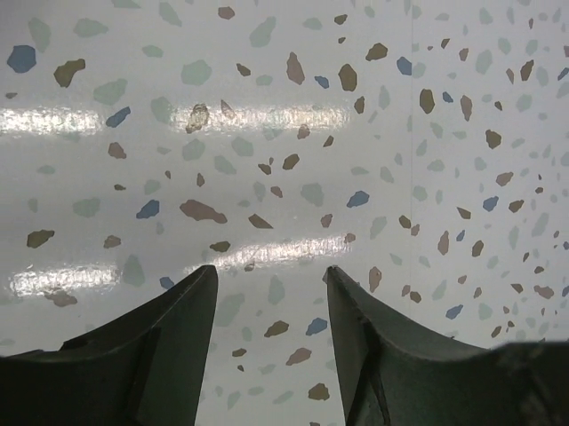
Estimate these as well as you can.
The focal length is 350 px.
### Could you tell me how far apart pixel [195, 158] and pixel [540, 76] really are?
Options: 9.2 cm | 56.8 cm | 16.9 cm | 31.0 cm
31.0 cm

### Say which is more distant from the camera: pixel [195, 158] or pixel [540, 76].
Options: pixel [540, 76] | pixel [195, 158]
pixel [540, 76]

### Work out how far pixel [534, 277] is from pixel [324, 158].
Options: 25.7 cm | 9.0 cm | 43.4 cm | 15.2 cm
25.7 cm

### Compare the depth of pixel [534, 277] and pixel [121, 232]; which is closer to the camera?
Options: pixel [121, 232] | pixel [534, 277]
pixel [121, 232]

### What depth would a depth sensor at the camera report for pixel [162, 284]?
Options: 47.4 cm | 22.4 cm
22.4 cm

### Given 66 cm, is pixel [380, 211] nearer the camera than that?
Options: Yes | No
Yes

